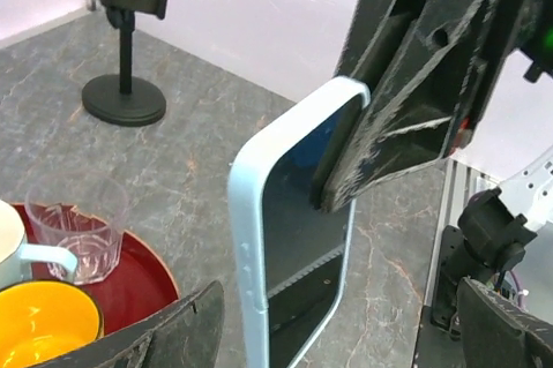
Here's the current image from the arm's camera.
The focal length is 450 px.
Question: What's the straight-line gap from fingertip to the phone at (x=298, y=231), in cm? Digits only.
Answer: 3.7

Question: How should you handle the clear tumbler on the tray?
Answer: Grip it gently and keep it upright.

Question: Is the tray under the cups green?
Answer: No, the tray is red.

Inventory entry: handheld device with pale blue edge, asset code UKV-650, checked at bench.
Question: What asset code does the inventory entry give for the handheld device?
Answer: The asset code given for the handheld device is UKV-650.

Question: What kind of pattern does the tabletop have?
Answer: Grey marble-like veining

